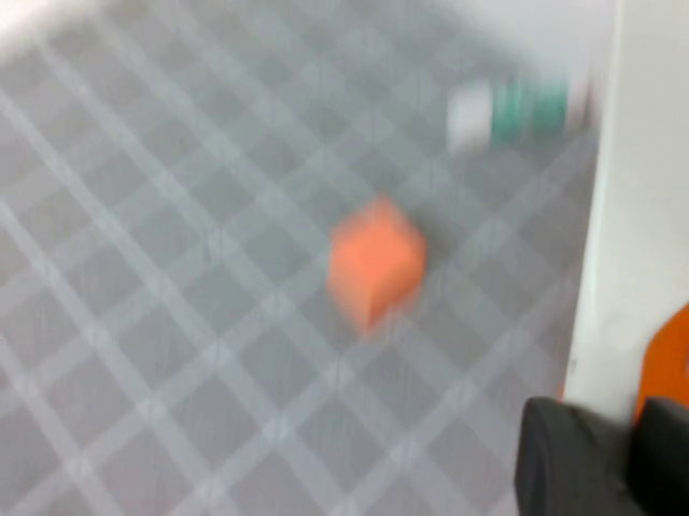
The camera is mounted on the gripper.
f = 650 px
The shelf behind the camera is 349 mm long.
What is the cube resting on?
It is resting on a grey surface with a pale grid pattern.
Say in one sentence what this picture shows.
A blurry close view of an orange cube and a white and green object on a grey surface with pale crossing lines, with a large white object and dark gripper tips on the right.
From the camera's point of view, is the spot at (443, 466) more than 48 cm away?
no
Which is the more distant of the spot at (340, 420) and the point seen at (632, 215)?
the spot at (340, 420)
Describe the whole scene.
The photo looks down at a grey surface covered in pale crossing lines, with an orange cube near the middle and a white and green object farther back. A tall white object with an orange part fills the right side, and dark gripper tips show at the bottom right. The whole image is out of focus.
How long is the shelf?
349 mm
